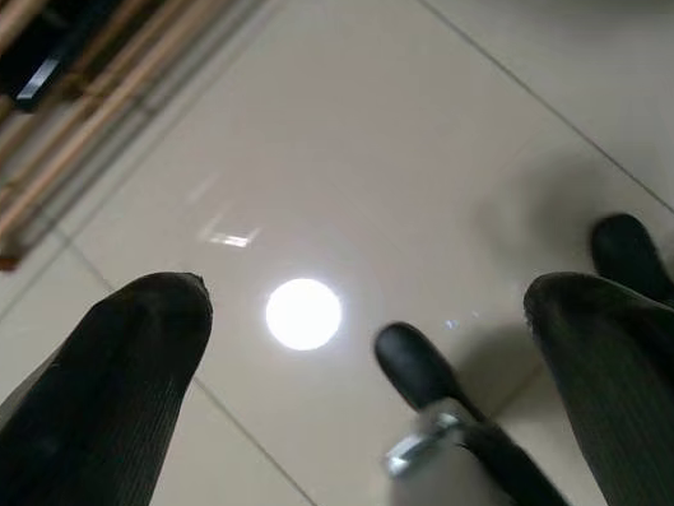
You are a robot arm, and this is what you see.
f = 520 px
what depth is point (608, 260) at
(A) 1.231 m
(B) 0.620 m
(B) 0.620 m

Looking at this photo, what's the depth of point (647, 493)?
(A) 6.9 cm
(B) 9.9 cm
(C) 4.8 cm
(A) 6.9 cm

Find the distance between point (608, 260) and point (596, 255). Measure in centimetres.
1.5 cm

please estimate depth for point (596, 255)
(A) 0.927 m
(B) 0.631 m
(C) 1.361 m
(B) 0.631 m

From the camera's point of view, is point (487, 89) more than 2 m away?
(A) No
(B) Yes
(A) No

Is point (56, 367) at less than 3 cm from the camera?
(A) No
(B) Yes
(A) No

